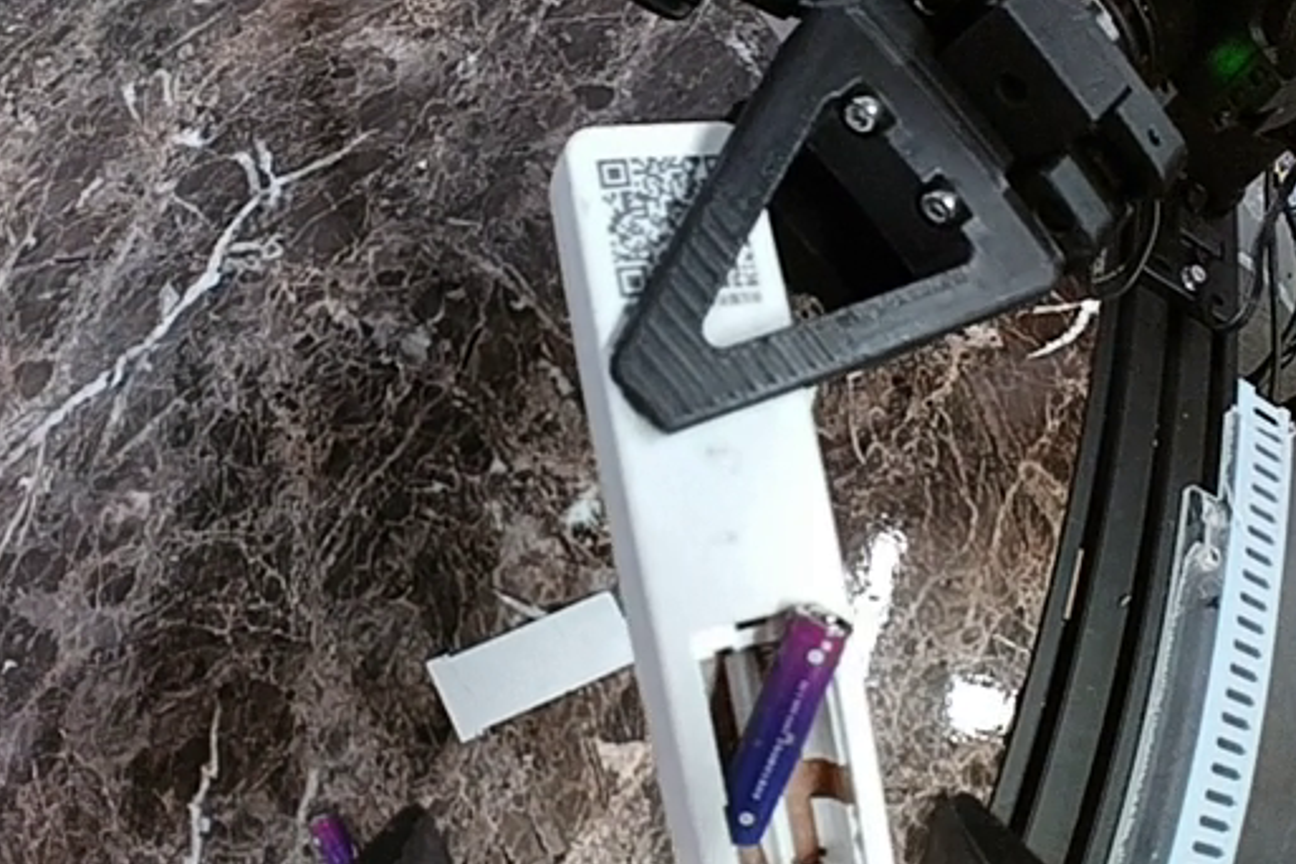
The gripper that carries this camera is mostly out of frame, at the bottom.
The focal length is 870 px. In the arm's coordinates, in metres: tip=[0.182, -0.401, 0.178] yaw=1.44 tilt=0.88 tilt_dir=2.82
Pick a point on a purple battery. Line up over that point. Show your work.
Purple battery: at (812, 637)
Spot straight below the gripper: (568, 801)
Offset right in the image: about 0.026 m
Offset up in the image: about 0.031 m
Image right, in the arm's axes = (cos(yaw), sin(yaw)) = (cos(1.44), sin(1.44)) = (0.130, 0.991)
Image up, in the arm's axes = (-sin(yaw), cos(yaw)) = (-0.991, 0.130)
Move = offset right * image right + offset up * image up = 0.026 * (0.130, 0.991) + 0.031 * (-0.991, 0.130) = (-0.027, 0.030) m
Target = tip + move = (0.182, -0.401) + (-0.027, 0.030) = (0.155, -0.371) m
Length of the move = sqrt((-0.027)^2 + 0.030^2) = 0.040 m
Lined up before the move (within 0.02 m)? 0.040 >= 0.02, so no
